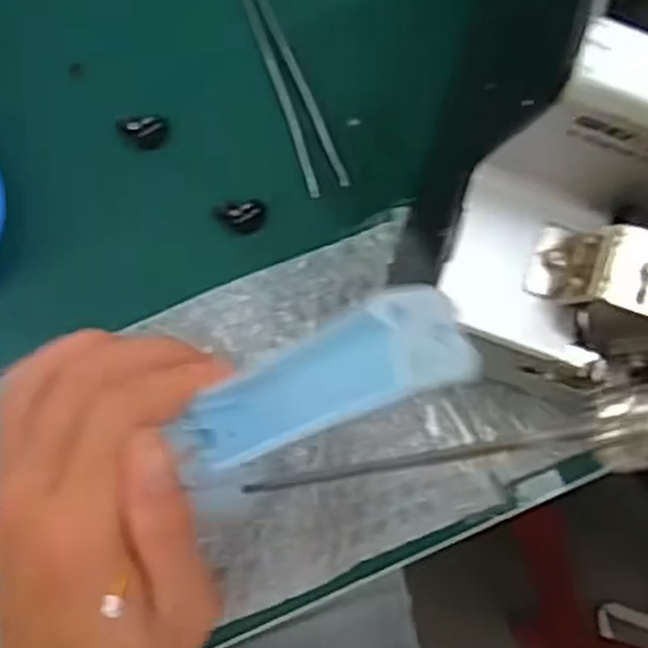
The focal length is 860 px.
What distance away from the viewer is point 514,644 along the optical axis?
1.132 metres

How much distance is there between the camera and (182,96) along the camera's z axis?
35.7cm

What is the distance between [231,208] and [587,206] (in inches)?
5.31

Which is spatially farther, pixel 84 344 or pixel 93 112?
pixel 93 112

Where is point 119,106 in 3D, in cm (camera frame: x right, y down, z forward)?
(-8.6, -9.2, 35.3)

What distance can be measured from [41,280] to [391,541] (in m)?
0.179

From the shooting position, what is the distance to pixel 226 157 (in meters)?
0.357

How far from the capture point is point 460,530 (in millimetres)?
363

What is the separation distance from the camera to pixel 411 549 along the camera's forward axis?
358 mm

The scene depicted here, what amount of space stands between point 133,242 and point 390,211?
0.360 ft

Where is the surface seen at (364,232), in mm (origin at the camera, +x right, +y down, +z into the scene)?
(17, -39, 368)

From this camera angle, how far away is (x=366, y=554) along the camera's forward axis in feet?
1.152

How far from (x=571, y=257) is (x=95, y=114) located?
0.645 ft

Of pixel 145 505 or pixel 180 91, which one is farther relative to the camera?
pixel 180 91

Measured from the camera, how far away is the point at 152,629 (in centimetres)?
25.6

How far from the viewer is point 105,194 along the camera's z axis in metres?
0.347

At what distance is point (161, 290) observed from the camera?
1.148ft

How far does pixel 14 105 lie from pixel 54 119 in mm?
17

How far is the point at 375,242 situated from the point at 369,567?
0.135 m

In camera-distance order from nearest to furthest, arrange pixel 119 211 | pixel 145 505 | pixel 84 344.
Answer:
pixel 145 505
pixel 84 344
pixel 119 211

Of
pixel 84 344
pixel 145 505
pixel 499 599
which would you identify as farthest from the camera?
pixel 499 599

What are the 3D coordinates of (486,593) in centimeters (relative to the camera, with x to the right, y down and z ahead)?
(21.1, 35.4, 115.4)
